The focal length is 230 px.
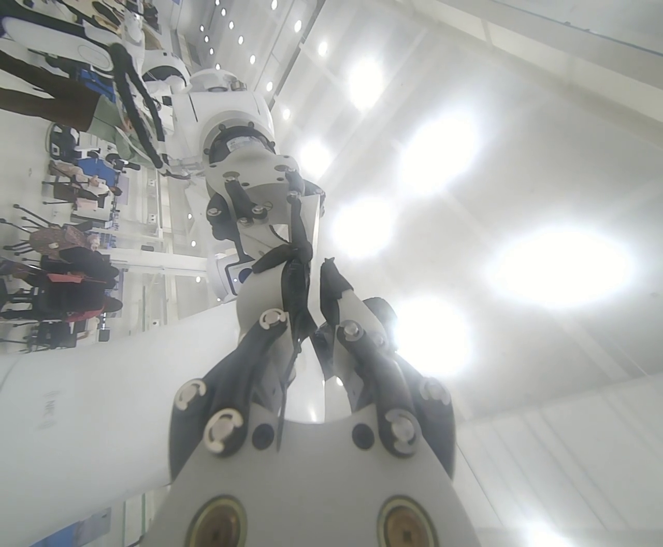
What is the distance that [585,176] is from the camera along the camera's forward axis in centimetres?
353.5

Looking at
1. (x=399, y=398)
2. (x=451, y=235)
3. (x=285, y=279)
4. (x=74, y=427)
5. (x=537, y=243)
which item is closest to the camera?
(x=399, y=398)

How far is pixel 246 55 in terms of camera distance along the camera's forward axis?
6.542 meters

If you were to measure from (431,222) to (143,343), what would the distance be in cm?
549.8

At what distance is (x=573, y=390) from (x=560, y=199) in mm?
3305

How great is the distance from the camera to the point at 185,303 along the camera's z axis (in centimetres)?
613.6

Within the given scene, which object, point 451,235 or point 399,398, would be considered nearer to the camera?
point 399,398

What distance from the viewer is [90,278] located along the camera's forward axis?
10.294ft

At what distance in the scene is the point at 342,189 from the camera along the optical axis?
5938 mm

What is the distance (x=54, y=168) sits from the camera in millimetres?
4096

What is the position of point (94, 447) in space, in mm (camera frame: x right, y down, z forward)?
(-250, 196, 258)

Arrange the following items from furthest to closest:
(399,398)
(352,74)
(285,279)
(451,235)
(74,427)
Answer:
(352,74)
(451,235)
(74,427)
(285,279)
(399,398)

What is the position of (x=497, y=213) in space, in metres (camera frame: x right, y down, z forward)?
(3.322, -1.077, 4.292)

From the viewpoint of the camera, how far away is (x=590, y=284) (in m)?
3.754

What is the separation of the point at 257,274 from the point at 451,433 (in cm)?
9.5

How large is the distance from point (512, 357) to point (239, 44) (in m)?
10.353

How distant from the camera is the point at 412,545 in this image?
1.84 inches

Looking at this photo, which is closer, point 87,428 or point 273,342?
point 273,342

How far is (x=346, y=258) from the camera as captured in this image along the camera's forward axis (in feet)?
20.166

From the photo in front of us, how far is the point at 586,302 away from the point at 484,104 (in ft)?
12.546

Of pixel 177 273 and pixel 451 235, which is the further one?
pixel 177 273

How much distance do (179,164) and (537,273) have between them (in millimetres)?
5599

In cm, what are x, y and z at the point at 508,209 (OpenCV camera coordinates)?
(343.4, -113.4, 418.2)
